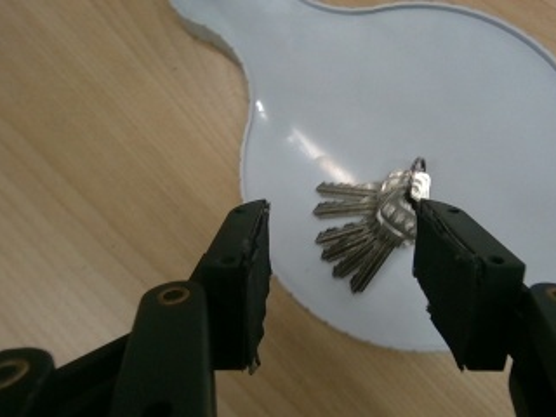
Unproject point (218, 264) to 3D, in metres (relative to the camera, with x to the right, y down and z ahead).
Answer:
(-0.011, 0.011, 0.073)

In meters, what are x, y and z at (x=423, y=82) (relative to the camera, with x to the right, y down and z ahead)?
(0.073, -0.063, 0.184)

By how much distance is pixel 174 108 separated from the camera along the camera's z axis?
21.1cm

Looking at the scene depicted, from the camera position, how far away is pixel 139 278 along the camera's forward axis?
0.654ft

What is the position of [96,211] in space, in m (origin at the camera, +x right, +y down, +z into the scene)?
(-0.096, 0.001, 0.209)

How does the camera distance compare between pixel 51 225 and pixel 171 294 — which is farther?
pixel 51 225

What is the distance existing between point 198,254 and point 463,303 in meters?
0.145

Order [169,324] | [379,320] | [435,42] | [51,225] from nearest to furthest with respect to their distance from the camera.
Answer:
1. [169,324]
2. [379,320]
3. [435,42]
4. [51,225]

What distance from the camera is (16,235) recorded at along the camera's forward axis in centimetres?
21.4

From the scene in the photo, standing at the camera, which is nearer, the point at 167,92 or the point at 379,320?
the point at 379,320

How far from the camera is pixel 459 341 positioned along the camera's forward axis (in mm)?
74

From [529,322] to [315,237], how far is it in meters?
0.119

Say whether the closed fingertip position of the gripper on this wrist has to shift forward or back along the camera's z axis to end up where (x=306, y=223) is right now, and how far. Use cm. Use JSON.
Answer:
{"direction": "forward", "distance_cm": 6.8}

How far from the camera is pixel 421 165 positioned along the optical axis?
17.7cm

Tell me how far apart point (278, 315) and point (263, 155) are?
0.079 meters

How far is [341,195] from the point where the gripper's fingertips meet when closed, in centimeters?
7.1

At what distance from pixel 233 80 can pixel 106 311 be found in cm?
13.8

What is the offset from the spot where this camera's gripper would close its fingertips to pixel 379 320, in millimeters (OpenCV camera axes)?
(27, 44, 54)

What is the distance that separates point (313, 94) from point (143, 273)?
0.414 feet

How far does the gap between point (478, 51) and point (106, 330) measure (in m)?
0.235

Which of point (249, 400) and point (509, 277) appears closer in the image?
point (509, 277)

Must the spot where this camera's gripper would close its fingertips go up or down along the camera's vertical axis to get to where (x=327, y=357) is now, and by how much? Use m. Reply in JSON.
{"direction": "down", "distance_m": 0.064}

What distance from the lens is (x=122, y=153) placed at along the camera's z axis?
0.212 m

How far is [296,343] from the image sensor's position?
0.182 metres

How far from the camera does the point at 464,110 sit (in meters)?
0.178

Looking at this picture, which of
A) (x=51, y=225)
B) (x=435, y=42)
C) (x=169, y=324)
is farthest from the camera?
(x=51, y=225)

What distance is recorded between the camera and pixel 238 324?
0.075 metres
